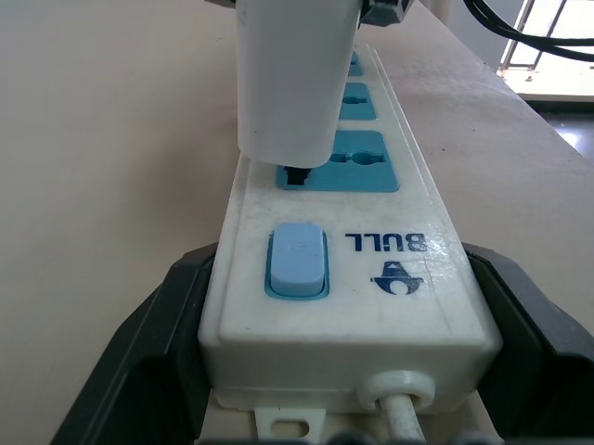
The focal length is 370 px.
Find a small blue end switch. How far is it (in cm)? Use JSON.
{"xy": [298, 255], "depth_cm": 7.6}
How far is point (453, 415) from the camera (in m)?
0.08
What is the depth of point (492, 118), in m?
0.19
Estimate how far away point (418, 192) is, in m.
0.10
